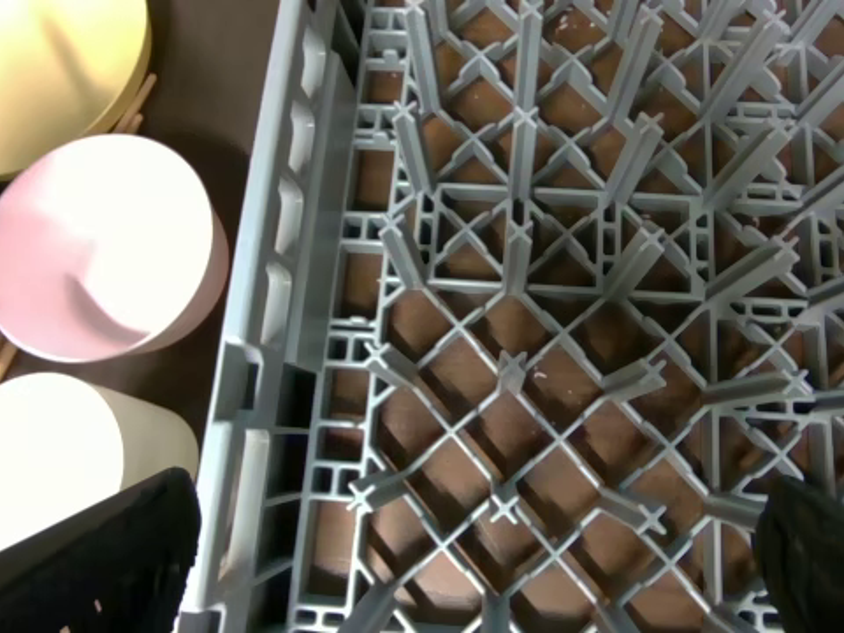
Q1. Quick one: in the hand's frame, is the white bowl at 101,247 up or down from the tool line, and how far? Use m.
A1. 0.027m down.

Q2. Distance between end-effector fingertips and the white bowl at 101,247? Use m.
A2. Roughly 0.316m.

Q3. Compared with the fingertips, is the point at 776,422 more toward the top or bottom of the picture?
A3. Top.

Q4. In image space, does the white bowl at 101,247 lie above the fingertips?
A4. Yes.

